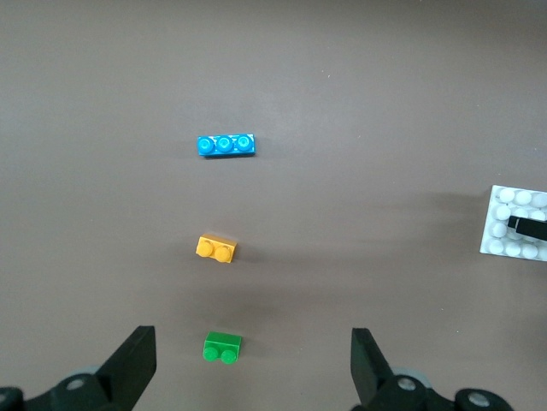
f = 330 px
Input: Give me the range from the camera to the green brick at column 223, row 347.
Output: 58.7 cm
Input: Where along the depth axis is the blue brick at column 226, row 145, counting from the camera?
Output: 54.3 cm
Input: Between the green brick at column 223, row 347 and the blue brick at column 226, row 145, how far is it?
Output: 35.1 cm
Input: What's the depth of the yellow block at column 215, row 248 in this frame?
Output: 56.6 cm
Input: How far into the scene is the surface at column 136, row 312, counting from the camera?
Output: 62.0 cm
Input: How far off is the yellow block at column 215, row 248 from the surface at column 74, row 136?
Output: 32.4 cm
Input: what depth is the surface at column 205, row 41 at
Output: 57.2 cm
